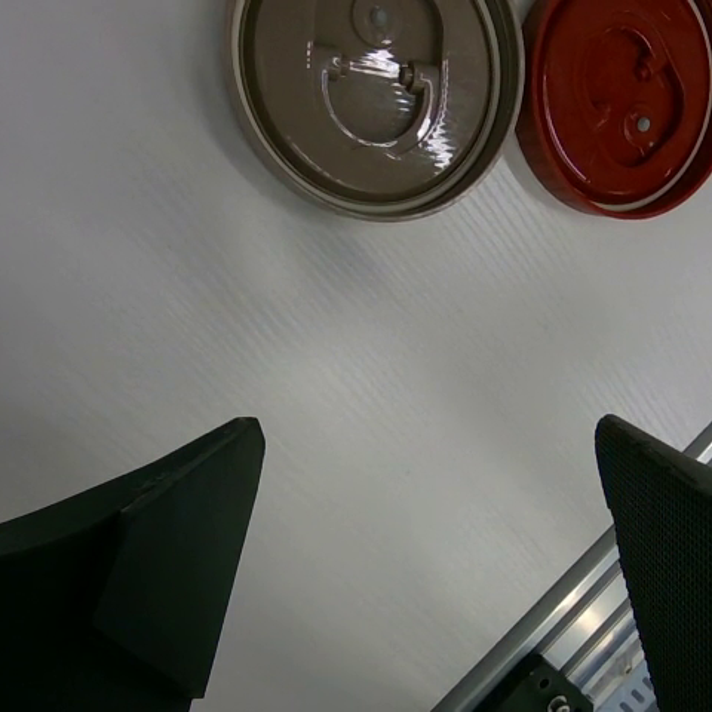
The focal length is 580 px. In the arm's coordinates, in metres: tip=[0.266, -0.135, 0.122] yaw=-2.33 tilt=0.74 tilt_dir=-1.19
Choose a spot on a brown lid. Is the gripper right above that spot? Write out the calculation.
Brown lid: at (380, 103)
Going straight down, the gripper lands at: (334, 350)
Gap right in the image: about 0.020 m
Gap up in the image: about 0.101 m
Image right, in the arm's axes = (cos(yaw), sin(yaw)) = (cos(-2.33), sin(-2.33)) = (-0.688, -0.725)
Image up, in the arm's axes = (-sin(yaw), cos(yaw)) = (0.725, -0.688)
Move = gap right * image right + gap up * image up = 0.020 * (-0.688, -0.725) + 0.101 * (0.725, -0.688) = (0.059, -0.084) m
Goal = tip + move = (0.266, -0.135) + (0.059, -0.084) = (0.325, -0.219) m
Length of the move = sqrt(0.059^2 + (-0.084)^2) = 0.103 m
Lined up (within 0.02 m)? 0.103 >= 0.02, so no
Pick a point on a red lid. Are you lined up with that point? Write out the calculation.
Red lid: at (635, 80)
Going straight down, the gripper lands at: (334, 350)
Gap right in the image: about 0.145 m
Gap up in the image: about 0.119 m
Image right, in the arm's axes = (cos(yaw), sin(yaw)) = (cos(-2.33), sin(-2.33)) = (-0.688, -0.725)
Image up, in the arm's axes = (-sin(yaw), cos(yaw)) = (0.725, -0.688)
Move = gap right * image right + gap up * image up = 0.145 * (-0.688, -0.725) + 0.119 * (0.725, -0.688) = (-0.013, -0.187) m
Goal = tip + move = (0.266, -0.135) + (-0.013, -0.187) = (0.253, -0.322) m
Length of the move = sqrt((-0.013)^2 + (-0.187)^2) = 0.187 m
Lined up (within 0.02 m)? 0.187 >= 0.02, so no
